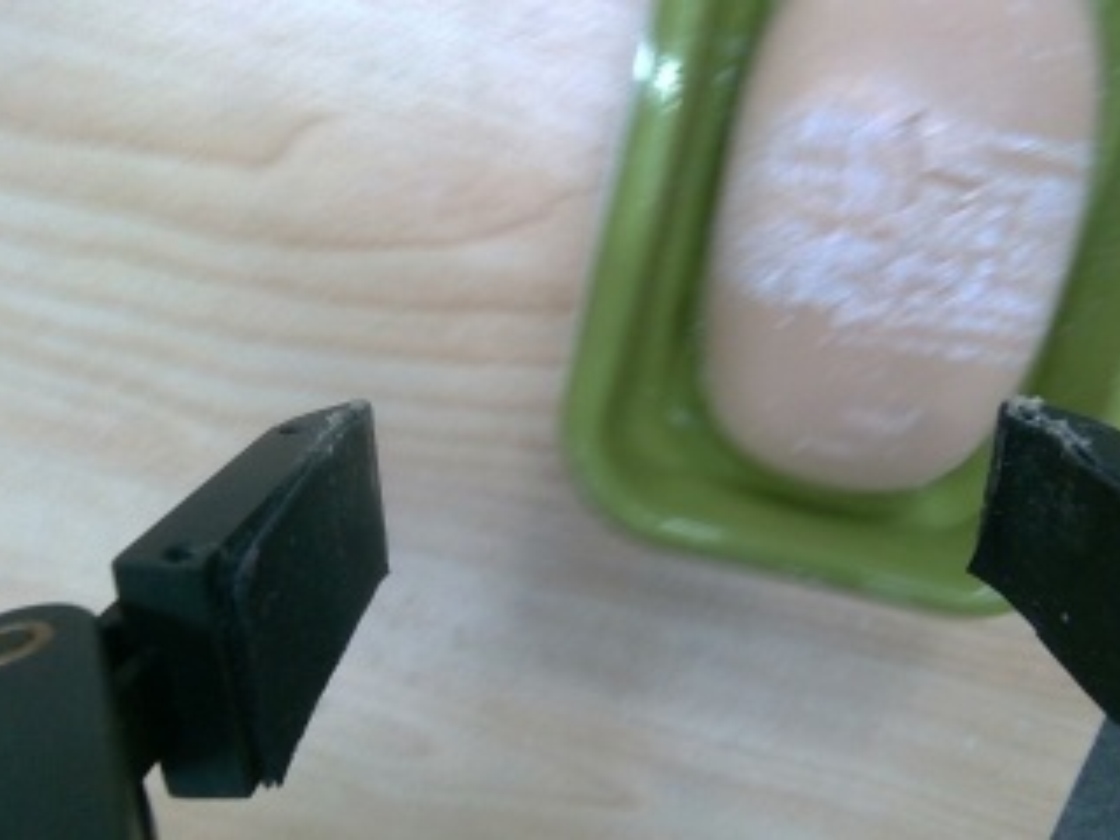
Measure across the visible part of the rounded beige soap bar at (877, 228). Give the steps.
Real span ≈ 5.5 cm
Opposite edges: (722, 201), (1066, 263)
Apparent span = √((1066 - 722)² + (263 - 201)²) = 350 px
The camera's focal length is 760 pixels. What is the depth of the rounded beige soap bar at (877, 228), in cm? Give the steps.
Distance from the camera = focal length × real span / apparent span = 760 × 5.5 / 350 = 11.9 cm
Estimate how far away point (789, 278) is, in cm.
11.9
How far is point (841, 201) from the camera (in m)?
0.115
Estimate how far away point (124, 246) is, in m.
0.155
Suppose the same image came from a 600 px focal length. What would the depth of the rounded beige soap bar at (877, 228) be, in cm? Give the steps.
Distance from the camera = focal length × real span / apparent span = 600 × 5.5 / 350 = 9.4 cm
